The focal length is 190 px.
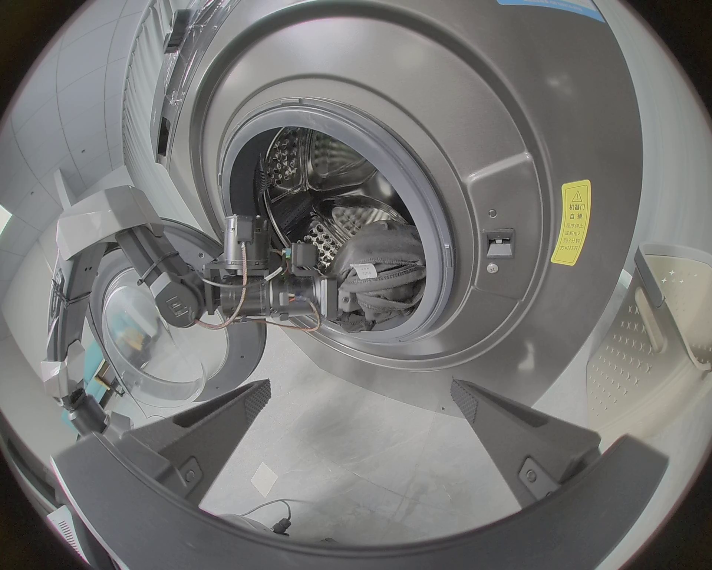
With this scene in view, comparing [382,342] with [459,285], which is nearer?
[459,285]

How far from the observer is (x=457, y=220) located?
118 mm

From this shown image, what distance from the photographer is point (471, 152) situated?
8.5 cm

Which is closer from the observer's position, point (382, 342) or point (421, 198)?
point (421, 198)

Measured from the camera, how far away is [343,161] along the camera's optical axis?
41.3 cm

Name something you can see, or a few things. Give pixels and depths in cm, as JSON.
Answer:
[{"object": "garment", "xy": [382, 259], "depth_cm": 21.8}]

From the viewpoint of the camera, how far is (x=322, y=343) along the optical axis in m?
0.424

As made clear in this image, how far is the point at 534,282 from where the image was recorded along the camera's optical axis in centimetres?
10.8

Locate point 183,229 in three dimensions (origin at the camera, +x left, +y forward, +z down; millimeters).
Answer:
(305, 260, -98)

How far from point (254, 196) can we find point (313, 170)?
0.283m

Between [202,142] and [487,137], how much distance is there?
305 millimetres

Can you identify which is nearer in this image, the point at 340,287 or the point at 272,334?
the point at 340,287

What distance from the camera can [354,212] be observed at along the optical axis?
500 mm

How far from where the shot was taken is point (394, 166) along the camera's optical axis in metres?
0.111

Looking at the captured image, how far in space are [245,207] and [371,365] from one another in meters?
0.360

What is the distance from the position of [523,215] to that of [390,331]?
20.4cm

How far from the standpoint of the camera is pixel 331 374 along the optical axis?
25.03 inches

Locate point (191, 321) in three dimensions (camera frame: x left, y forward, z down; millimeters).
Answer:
(187, 175, 42)
